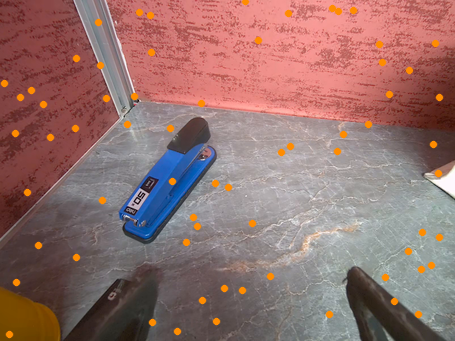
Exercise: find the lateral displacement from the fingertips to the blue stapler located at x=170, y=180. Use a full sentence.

In the left-right direction, the blue stapler located at x=170, y=180 is displaced from the claw by 0.090m left.

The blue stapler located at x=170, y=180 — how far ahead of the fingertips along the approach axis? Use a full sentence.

Measured along the approach axis, the fingertips are short of the blue stapler located at x=170, y=180 by 0.120m.

